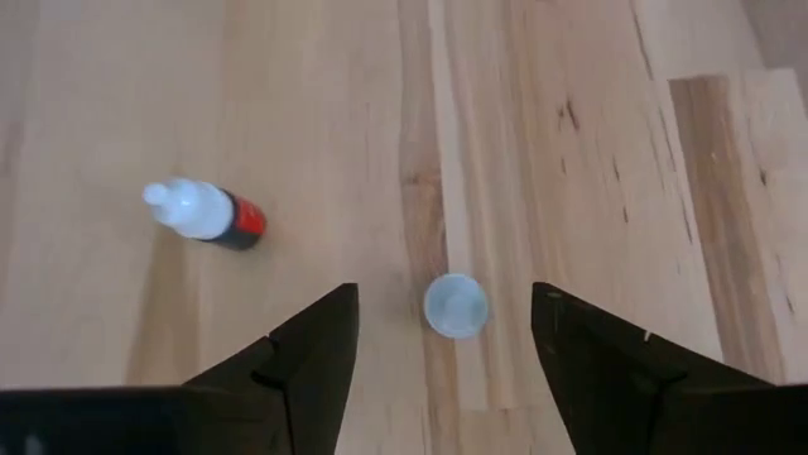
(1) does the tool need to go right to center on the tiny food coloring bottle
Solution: Nope
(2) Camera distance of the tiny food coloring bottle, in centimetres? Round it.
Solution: 12 cm
